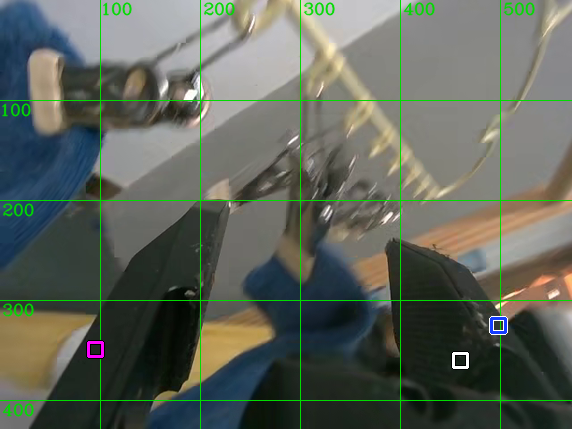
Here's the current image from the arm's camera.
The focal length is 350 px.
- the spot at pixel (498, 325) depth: 7 cm
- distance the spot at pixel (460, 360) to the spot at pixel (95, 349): 6 cm
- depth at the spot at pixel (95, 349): 6 cm
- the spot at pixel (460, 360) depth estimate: 7 cm
